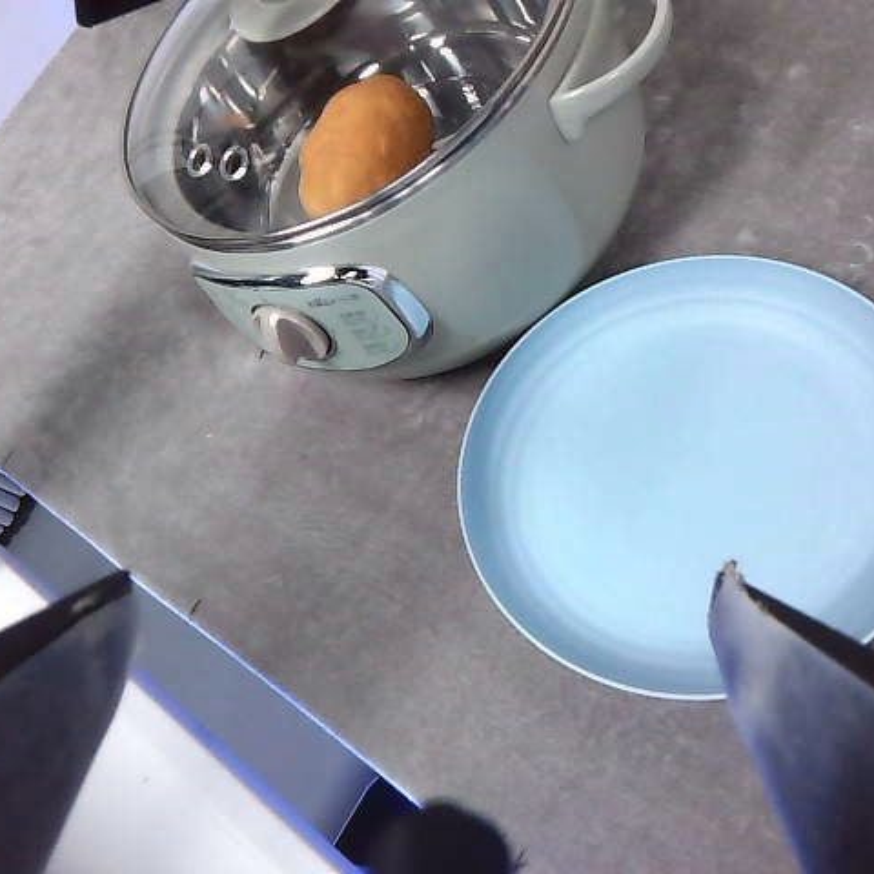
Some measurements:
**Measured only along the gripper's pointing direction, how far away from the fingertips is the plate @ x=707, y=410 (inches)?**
9.3in

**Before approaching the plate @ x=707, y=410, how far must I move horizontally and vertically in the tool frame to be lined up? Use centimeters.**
12.7cm right, 5.2cm down

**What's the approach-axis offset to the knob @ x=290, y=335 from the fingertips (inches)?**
10.2in

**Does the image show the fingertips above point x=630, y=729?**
yes

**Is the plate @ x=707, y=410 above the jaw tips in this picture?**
yes

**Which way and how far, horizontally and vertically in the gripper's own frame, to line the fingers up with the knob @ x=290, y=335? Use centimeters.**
6.4cm left, 2.4cm down

